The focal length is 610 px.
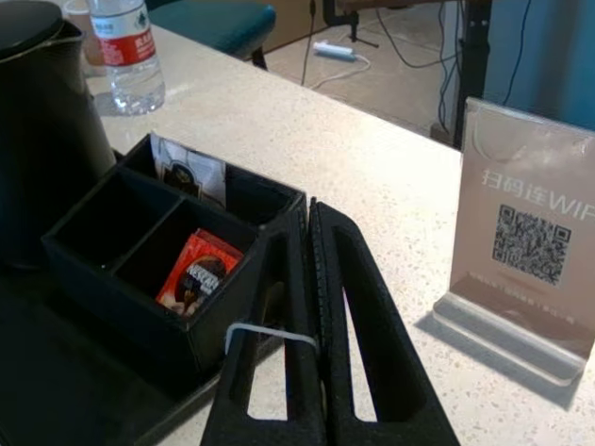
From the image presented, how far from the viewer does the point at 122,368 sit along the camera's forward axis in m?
0.426

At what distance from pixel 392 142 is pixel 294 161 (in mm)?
101

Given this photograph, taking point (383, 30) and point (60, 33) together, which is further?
point (383, 30)

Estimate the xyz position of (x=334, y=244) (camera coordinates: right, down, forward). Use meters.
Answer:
(0.007, 0.004, 0.116)

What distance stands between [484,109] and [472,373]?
0.167 metres

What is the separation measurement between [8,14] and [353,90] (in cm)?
208.1

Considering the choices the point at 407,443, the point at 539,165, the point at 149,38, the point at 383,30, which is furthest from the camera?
the point at 383,30

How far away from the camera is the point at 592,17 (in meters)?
1.467

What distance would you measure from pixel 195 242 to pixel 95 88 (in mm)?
464

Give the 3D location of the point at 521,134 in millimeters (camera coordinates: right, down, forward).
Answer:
(123, -49, 346)

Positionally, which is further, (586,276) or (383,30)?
(383,30)

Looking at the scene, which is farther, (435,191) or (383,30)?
(383,30)

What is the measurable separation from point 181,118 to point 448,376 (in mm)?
458

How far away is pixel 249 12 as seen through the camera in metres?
1.640

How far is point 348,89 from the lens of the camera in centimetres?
249.7

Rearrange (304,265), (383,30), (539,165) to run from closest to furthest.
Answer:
(304,265), (539,165), (383,30)

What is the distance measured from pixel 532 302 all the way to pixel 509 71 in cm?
143.7

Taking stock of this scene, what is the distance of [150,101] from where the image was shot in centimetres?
73.7

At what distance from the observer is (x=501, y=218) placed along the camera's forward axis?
0.384 meters

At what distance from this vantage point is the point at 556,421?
366 millimetres

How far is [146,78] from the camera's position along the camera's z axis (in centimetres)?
71.9

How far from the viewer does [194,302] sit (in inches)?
16.52

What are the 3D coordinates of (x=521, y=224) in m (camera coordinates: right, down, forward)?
(0.134, 0.001, 0.375)
